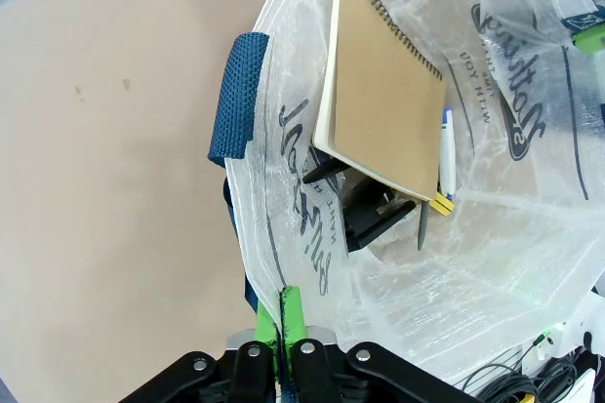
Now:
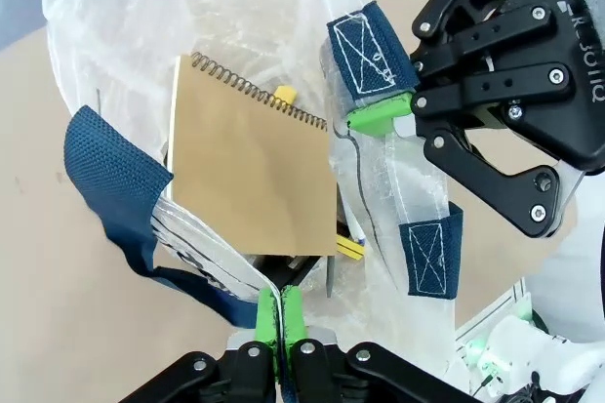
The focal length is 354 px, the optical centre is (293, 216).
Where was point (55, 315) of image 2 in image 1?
[111, 232]
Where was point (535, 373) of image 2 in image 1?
[587, 333]
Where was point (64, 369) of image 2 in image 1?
[116, 292]
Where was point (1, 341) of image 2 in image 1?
[46, 263]
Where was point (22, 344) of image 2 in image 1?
[70, 266]
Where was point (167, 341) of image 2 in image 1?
[234, 260]
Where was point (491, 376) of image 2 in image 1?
[543, 335]
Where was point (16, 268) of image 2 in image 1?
[70, 181]
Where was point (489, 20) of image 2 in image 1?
out of view
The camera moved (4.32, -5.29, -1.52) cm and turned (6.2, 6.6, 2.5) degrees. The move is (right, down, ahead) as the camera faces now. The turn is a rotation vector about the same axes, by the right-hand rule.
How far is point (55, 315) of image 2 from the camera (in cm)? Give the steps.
Match in image 1: (111, 232)
Lens distortion: too large to triangulate
Depth ≈ 33.4 cm
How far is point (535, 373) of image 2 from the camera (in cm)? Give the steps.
Match in image 1: (587, 333)
Lens distortion: too large to triangulate
Depth ≈ 54.4 cm
